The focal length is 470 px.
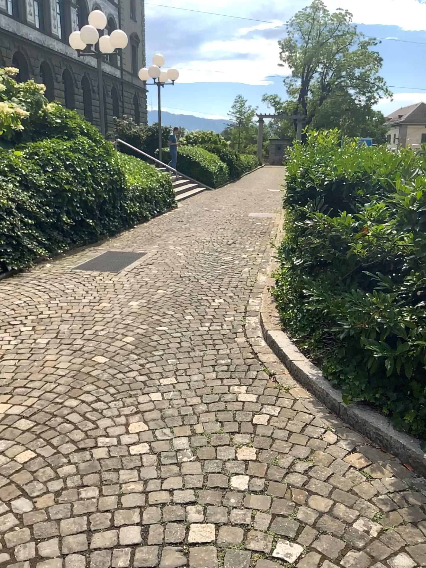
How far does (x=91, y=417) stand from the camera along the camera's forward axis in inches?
106

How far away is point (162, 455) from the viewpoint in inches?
92.2

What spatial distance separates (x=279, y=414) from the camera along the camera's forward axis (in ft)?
8.85

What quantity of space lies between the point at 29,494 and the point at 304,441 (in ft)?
4.34

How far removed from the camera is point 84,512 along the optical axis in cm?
194

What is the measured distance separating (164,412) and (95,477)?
657 millimetres

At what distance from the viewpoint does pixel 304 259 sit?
381cm

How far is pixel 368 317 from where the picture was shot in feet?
9.04

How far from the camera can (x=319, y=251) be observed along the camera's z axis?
3627mm

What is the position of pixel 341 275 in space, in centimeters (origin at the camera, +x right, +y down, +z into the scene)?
(90, -2, 329)

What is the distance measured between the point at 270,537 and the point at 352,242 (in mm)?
1868

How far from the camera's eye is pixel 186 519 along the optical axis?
1.90 m

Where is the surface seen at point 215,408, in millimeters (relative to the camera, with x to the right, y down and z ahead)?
(18, 773, 2797)

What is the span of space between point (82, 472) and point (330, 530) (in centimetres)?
112

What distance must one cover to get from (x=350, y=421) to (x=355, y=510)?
2.26ft

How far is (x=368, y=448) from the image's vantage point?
2.36 meters

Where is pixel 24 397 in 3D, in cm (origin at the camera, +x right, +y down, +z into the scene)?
(-115, 73, 289)
